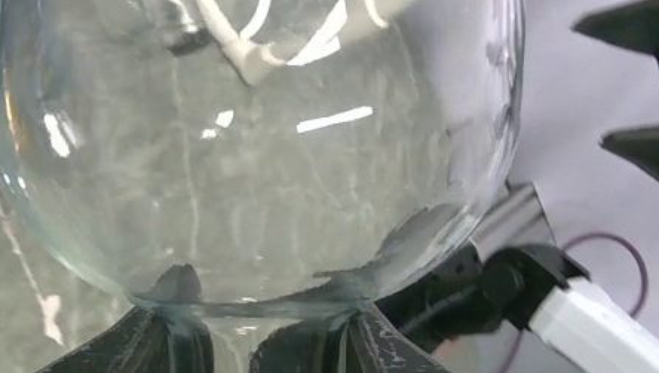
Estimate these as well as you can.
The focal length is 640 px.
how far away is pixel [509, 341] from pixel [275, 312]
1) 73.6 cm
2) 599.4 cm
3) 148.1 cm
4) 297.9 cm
1
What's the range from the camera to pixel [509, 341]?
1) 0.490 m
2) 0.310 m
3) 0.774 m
3
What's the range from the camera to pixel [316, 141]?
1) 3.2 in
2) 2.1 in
1
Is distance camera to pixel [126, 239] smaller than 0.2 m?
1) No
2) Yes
2
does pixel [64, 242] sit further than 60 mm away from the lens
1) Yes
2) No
1
